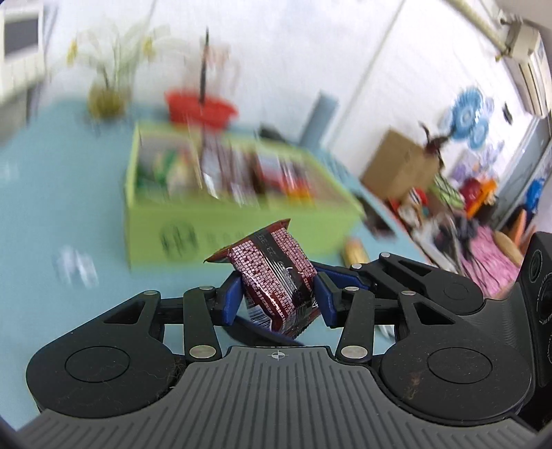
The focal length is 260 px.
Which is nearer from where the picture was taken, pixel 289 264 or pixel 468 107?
pixel 289 264

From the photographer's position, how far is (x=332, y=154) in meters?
0.894

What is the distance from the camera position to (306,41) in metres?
0.604

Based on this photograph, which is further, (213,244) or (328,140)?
(328,140)

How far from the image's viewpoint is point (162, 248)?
22.5 centimetres

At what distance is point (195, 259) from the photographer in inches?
9.99

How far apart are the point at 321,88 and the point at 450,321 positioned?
2.558 ft

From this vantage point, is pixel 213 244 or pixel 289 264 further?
pixel 213 244

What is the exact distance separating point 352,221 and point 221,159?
18.4cm

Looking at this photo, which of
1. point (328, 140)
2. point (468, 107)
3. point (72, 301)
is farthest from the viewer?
point (468, 107)

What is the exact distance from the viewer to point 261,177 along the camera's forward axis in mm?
290

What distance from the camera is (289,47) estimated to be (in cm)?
60.4

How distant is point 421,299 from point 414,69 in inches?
38.47

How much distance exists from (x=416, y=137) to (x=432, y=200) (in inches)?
11.04

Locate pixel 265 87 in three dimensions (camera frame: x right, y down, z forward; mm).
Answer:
(-47, -365, 667)

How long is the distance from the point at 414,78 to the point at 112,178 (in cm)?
98.6

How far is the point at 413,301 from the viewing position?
3.43 inches

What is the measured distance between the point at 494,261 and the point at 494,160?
2.471 ft

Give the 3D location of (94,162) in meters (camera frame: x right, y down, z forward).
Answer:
(-0.296, -0.085, 0.322)

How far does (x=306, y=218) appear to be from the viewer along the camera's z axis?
286mm

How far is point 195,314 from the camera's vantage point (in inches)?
3.13

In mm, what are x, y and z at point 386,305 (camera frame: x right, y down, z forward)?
(41, 35, 91)

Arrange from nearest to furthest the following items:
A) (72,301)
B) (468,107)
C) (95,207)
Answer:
1. (72,301)
2. (95,207)
3. (468,107)
